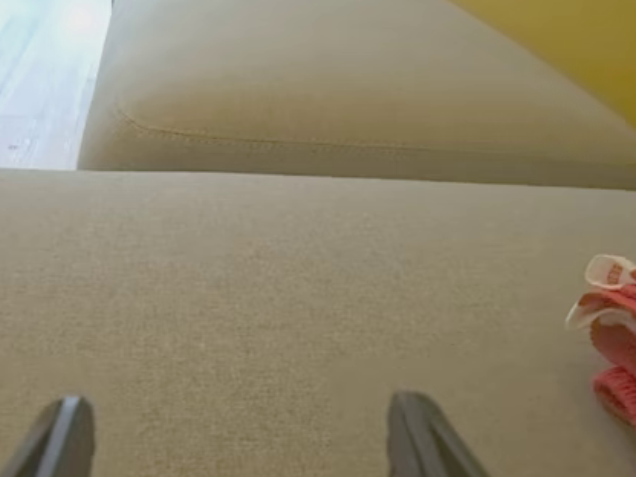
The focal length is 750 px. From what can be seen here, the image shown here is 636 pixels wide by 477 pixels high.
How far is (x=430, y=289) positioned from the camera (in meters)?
0.361

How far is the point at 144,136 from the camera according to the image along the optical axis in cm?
67.4

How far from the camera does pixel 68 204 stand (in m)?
0.399

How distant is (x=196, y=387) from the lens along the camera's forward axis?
10.82 inches

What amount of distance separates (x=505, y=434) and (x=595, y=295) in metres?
0.062

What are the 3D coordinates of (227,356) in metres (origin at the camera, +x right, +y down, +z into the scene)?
(-0.037, 0.047, 0.294)

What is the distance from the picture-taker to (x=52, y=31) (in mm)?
2104

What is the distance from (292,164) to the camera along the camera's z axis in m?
0.700

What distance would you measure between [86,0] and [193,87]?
1938 mm

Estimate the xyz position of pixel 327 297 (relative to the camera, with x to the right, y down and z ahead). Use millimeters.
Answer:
(3, 27, 341)

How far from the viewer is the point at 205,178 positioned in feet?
1.489

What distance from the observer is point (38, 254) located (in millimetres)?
346

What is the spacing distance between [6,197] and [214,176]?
12.3 centimetres

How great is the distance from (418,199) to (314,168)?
259mm

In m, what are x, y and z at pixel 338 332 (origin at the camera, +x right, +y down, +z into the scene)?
(0.008, 0.040, 0.318)

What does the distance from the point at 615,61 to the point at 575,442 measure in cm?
73.7

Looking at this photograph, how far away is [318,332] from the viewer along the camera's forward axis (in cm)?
31.6
